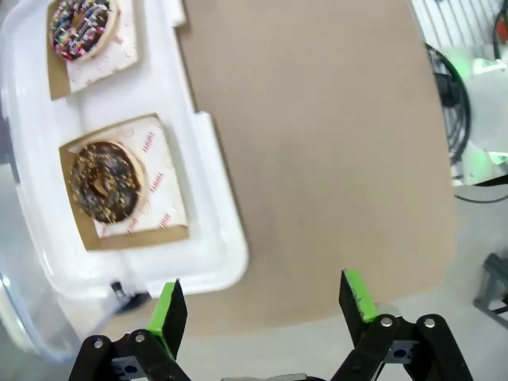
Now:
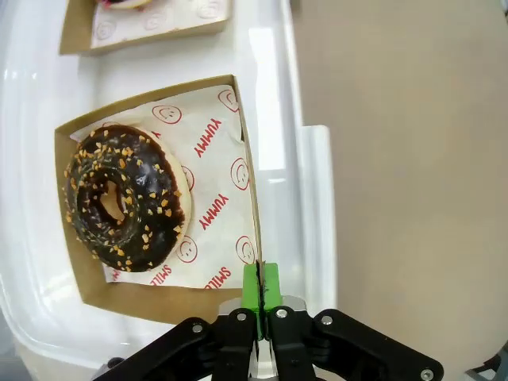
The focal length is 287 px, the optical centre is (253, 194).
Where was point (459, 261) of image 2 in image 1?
[355, 193]
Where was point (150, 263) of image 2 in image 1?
[125, 214]
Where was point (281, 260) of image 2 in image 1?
[202, 202]
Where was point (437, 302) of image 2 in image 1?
[342, 228]
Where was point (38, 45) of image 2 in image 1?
[36, 91]
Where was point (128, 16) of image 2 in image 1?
[86, 62]
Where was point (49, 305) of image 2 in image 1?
[74, 259]
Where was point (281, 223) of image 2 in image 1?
[196, 178]
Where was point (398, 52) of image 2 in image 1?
[270, 39]
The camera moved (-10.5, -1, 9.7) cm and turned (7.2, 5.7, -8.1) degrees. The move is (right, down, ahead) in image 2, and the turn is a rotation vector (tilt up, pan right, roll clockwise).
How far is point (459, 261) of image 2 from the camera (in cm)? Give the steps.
Match in image 1: (355, 193)
Lens distortion: too large to triangulate
Depth ≈ 20.2 cm
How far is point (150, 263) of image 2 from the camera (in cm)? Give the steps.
Match in image 1: (125, 214)
Lens distortion: too large to triangulate
Depth ≈ 17.4 cm
